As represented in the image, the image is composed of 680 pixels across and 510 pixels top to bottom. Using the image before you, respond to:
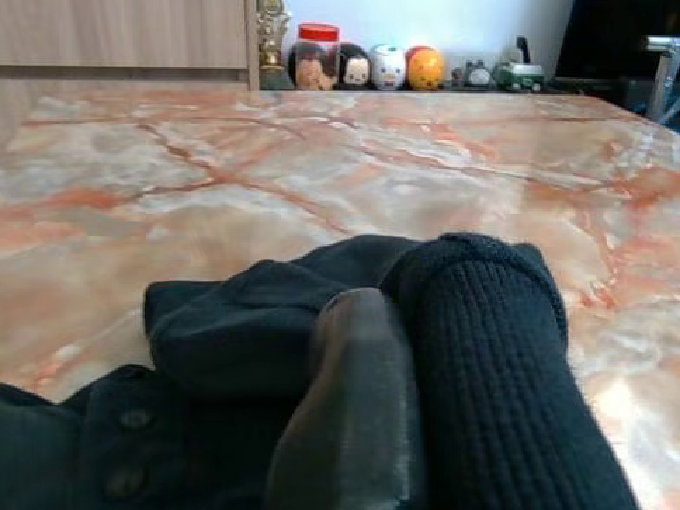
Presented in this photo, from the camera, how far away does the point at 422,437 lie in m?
0.068

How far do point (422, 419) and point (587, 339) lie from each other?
28.1cm

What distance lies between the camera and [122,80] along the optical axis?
0.951m

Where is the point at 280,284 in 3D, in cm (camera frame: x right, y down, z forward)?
(-2.3, 1.2, 22.6)

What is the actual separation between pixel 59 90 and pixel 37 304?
712mm

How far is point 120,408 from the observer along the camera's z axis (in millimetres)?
202

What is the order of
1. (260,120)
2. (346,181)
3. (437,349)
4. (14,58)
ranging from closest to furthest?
1. (437,349)
2. (346,181)
3. (260,120)
4. (14,58)

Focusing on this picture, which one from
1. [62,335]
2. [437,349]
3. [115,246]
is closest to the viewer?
[437,349]

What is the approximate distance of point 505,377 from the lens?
0.069 metres

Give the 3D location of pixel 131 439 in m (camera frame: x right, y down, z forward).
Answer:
(-0.069, 0.061, 0.190)

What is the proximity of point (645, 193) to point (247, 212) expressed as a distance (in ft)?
1.198

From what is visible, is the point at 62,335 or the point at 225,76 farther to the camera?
the point at 225,76

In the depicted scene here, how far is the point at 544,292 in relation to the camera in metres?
0.087

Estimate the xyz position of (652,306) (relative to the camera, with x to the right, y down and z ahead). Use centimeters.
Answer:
(19.7, 3.3, 34.7)

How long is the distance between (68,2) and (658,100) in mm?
916

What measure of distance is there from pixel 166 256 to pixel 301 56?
1.088m

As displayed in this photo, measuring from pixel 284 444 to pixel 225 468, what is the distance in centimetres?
12.0

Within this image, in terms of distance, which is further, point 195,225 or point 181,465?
point 195,225

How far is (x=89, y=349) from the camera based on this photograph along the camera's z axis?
313 mm

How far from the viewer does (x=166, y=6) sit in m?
0.908

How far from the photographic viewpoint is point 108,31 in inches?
36.08

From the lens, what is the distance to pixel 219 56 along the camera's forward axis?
3.133 ft

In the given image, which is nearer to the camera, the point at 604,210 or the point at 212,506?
the point at 212,506
